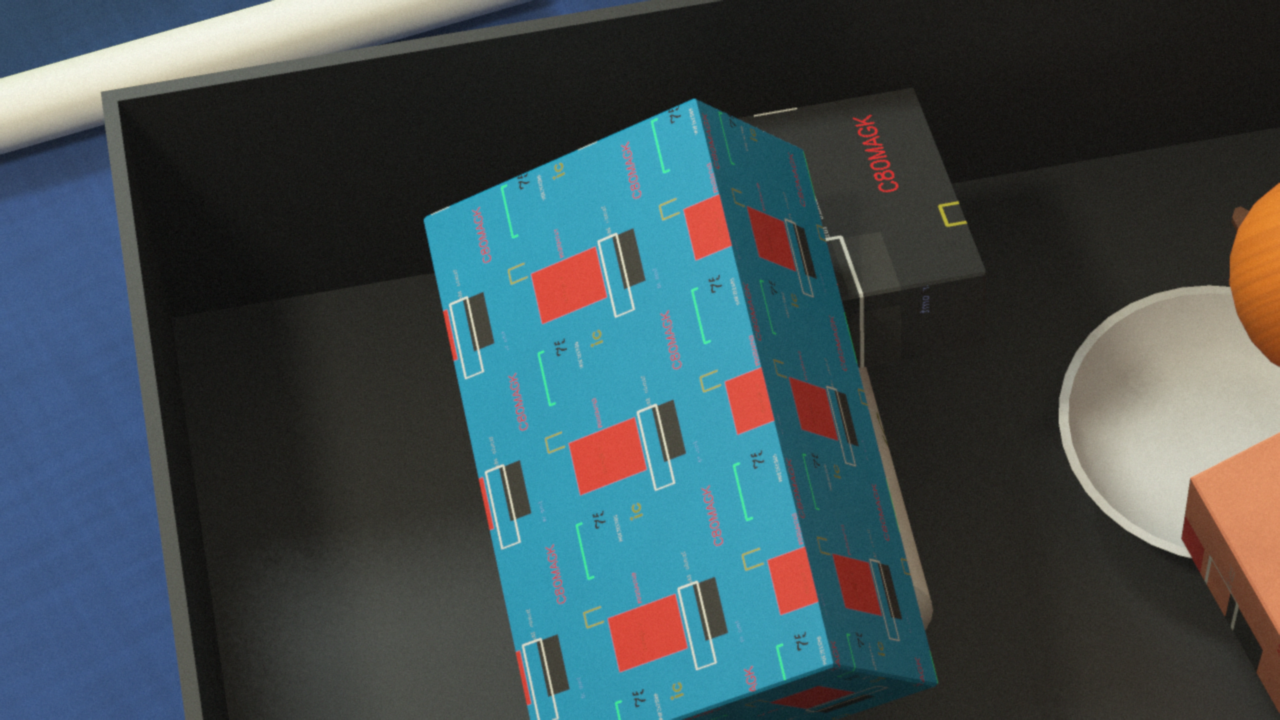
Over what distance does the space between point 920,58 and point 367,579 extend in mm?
240

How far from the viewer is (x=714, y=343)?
0.897 metres

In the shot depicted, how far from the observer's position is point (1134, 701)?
1009mm

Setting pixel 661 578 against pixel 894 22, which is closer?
pixel 661 578

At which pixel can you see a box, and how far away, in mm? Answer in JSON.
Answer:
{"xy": [676, 434], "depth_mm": 899}

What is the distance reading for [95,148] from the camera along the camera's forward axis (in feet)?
3.722

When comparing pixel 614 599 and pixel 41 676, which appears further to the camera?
pixel 41 676

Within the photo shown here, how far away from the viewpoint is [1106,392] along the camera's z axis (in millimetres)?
1058

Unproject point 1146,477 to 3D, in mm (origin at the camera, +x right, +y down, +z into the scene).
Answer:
(159, 37, 1047)

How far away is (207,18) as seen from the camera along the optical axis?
3.820ft

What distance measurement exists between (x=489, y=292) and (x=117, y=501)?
18.4cm

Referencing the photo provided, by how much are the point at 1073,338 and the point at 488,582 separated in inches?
8.18

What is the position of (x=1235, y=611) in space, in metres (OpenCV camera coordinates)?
(0.176, 0.074, 0.981)

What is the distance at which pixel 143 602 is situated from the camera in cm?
103.8

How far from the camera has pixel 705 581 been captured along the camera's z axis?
34.91 inches

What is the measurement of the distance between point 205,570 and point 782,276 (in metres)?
0.221

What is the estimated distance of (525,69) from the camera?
1.020 m

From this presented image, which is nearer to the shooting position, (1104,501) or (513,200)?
(513,200)
